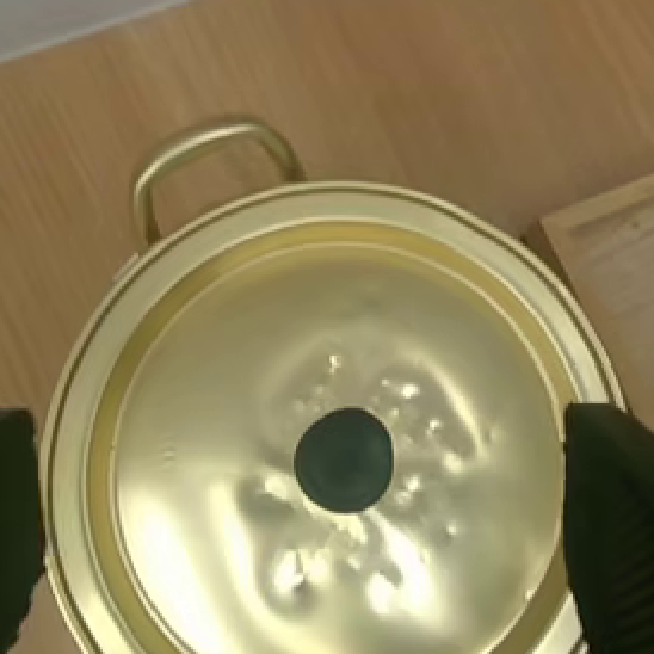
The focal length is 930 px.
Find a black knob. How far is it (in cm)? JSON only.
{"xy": [347, 459], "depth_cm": 25.5}
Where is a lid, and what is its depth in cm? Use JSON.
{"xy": [218, 521], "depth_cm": 26.2}
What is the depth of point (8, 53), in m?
0.38
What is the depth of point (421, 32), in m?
0.40
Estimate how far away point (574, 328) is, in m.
0.29
